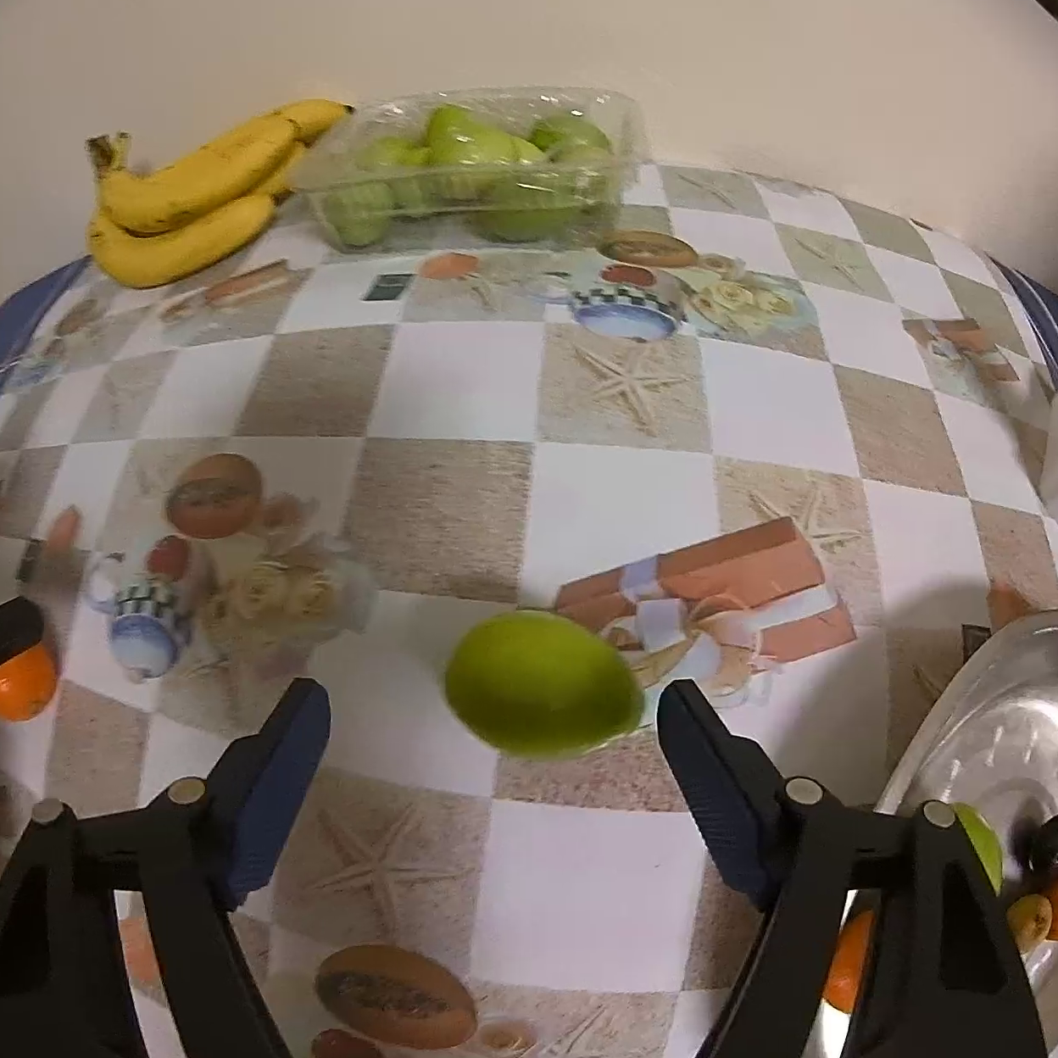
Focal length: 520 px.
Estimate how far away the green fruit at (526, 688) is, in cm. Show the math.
Actual size ≈ 4.3 cm
Edges: (460, 719), (615, 649)
Size in pixels = √((615 − 460)² + (719 − 649)²) = 170 px
Depth = focal length × actual size / size in pixels = 520 × 4.3 / 170 = 13.2 cm
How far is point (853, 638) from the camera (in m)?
0.143
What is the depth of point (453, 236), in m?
0.247
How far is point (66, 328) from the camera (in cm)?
29.1
